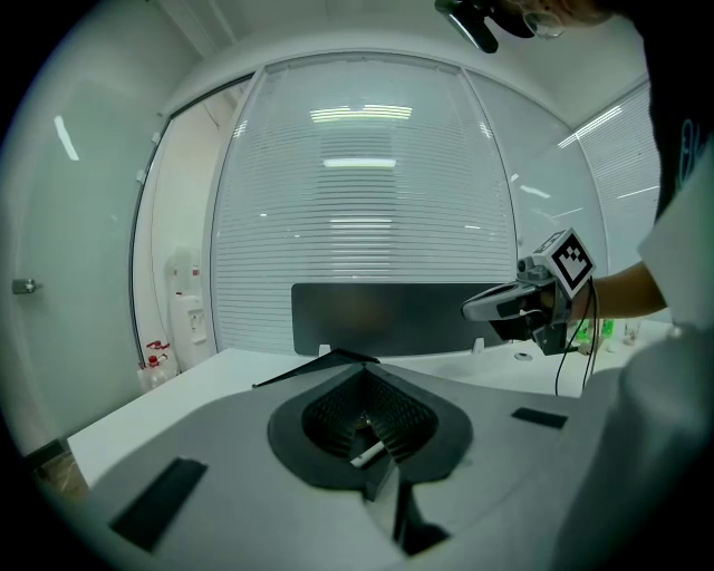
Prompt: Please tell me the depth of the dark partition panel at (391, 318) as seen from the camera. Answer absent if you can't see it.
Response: The dark partition panel at (391, 318) sits about 50.9 centimeters away.

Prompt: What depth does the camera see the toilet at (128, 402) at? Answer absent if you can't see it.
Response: absent

